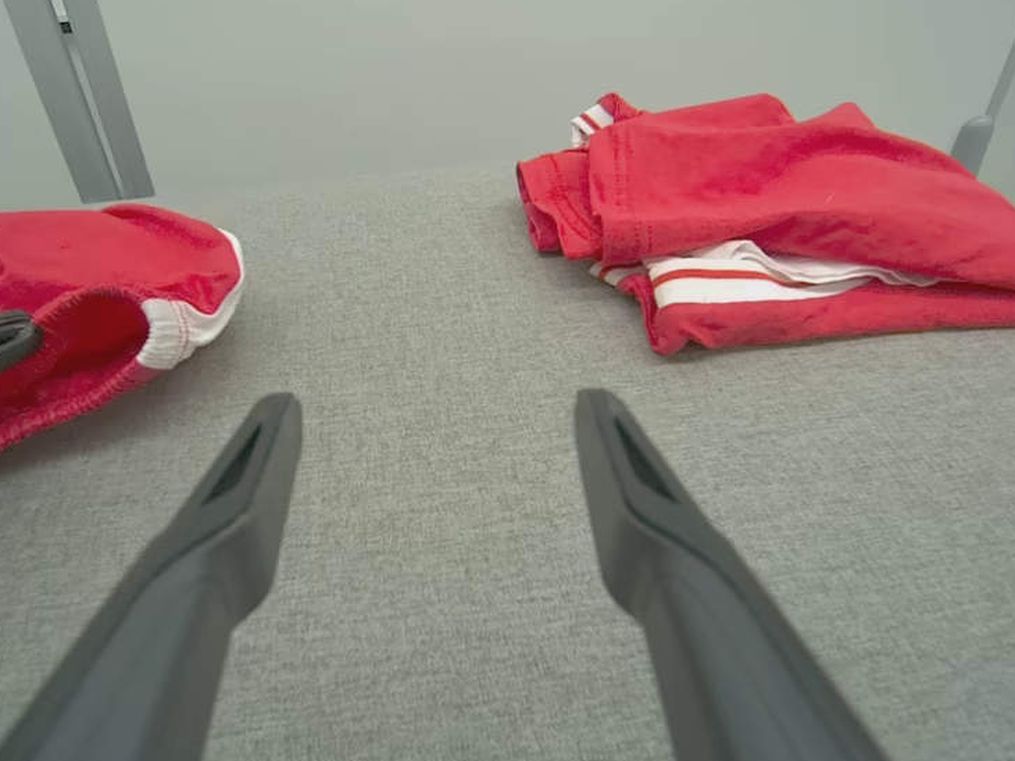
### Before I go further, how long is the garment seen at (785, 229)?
It measures roughly 208 millimeters.

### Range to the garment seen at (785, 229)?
Depth: 260 millimeters.

